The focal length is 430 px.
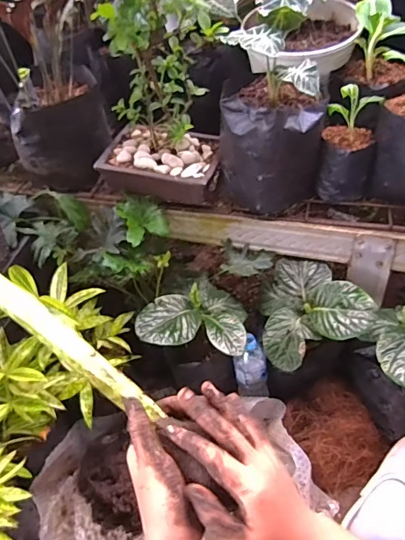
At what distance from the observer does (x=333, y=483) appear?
81.0cm

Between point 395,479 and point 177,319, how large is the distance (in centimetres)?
47.4

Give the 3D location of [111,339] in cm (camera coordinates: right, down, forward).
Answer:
(-18.8, 14.4, 89.5)

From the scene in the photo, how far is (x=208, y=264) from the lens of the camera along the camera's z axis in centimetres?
125.1

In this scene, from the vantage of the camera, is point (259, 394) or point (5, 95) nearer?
point (259, 394)

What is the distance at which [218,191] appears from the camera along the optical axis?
869 millimetres

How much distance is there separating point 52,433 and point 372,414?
2.092ft

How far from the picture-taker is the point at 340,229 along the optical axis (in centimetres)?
80.0

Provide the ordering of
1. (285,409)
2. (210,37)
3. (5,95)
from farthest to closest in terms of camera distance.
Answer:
(5,95), (285,409), (210,37)

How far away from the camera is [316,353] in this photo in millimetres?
903

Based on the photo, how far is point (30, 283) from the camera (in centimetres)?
79.4

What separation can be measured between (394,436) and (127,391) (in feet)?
2.178

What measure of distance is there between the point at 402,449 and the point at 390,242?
1.265 feet

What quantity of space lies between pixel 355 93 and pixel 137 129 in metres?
0.439

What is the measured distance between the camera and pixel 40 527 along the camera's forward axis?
2.707ft

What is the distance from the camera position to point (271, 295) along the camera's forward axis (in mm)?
889

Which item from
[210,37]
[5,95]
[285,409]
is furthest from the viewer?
[5,95]

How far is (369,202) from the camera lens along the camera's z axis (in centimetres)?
83.1

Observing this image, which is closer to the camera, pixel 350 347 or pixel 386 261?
pixel 386 261

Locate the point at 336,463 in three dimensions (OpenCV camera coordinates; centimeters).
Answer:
(24.6, 35.6, 79.7)

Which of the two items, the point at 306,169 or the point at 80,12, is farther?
the point at 80,12

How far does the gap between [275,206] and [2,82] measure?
69.0 cm

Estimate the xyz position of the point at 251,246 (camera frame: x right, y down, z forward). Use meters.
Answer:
(0.100, -0.047, 0.885)
